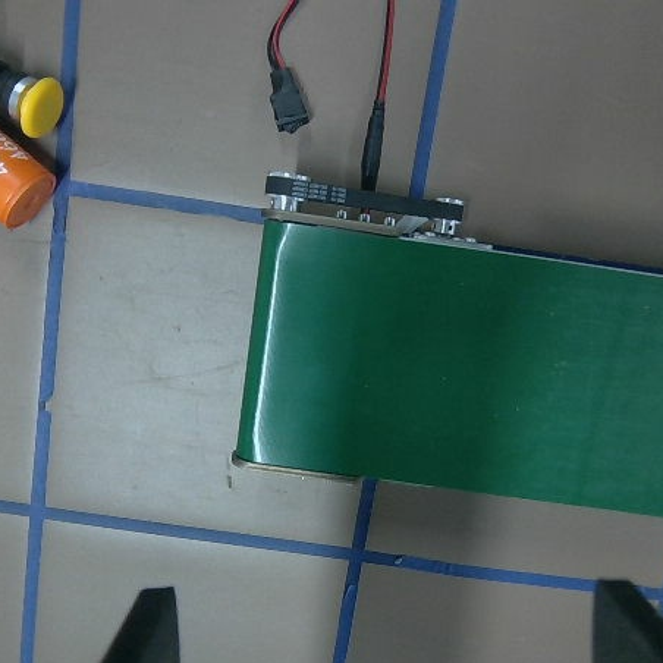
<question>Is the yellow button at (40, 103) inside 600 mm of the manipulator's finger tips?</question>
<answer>Yes.</answer>
